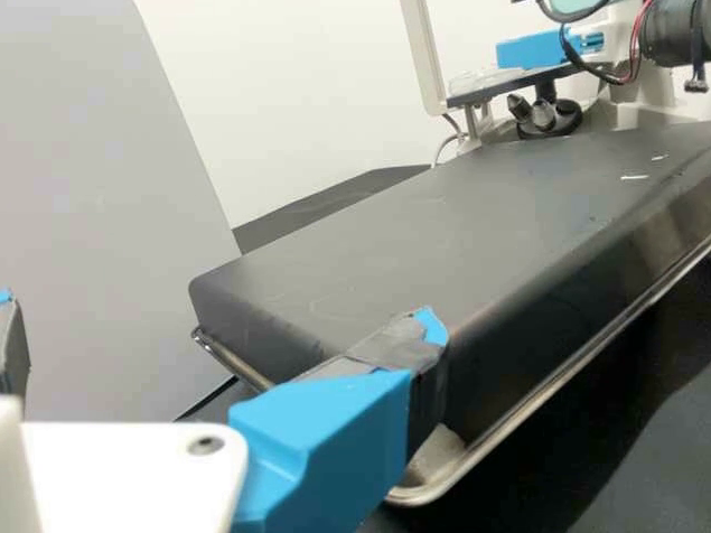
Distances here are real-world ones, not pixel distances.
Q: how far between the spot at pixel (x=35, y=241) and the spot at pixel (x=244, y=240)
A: approx. 0.869 meters
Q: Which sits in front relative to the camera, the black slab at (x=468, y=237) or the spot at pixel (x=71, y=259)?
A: the black slab at (x=468, y=237)
